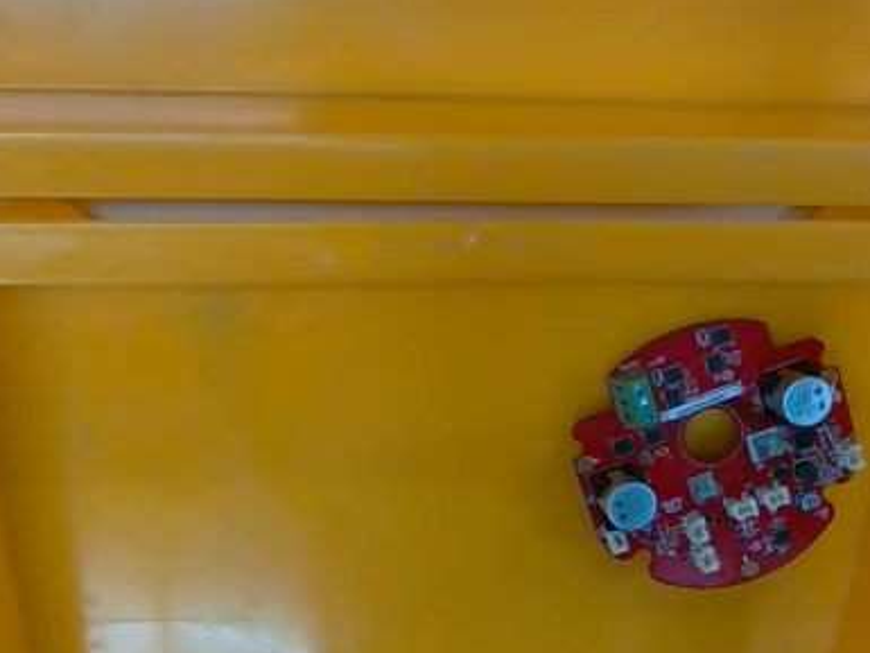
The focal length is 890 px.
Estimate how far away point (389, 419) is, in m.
0.291
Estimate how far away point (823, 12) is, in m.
0.252
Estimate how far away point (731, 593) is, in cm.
32.5
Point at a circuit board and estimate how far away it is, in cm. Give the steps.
Pixel: (717, 450)
Edge pixels: (584, 491), (849, 417)
Size in pixels = sqrt((849 - 584)^2 + (491 - 417)^2) = 275 px
Actual size ≈ 9.1 cm
Depth = focal length * actual size / size in pixels = 890 * 9.1 / 275 = 29.5 cm
